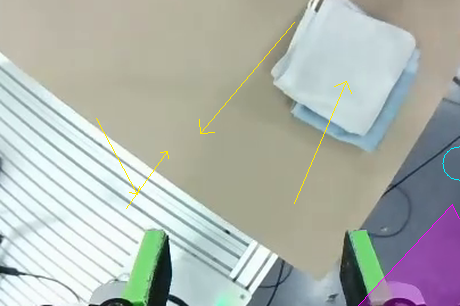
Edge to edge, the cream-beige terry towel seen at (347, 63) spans 177 millimetres.
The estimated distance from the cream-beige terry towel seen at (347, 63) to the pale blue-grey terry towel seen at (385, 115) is 103 millimetres.
